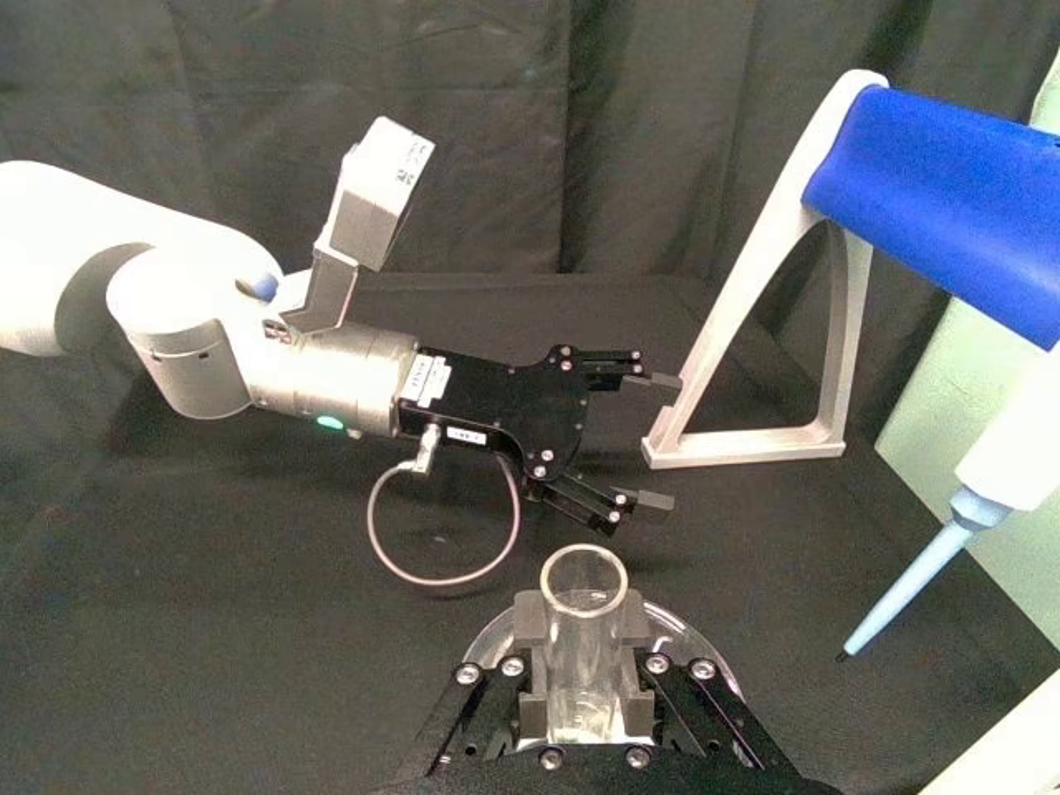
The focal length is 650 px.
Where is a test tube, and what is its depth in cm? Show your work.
Pixel: (583, 578)
Edges: (545, 643), (620, 643)
Size in pixels = 620 - 545 = 75 px
True size ≈ 1.6 cm
Distance = focal length · true size / size in pixels = 650 · 1.6 / 75 = 13.9 cm
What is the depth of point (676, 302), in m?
0.753
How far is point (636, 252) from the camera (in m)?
0.804
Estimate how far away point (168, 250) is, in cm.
34.0
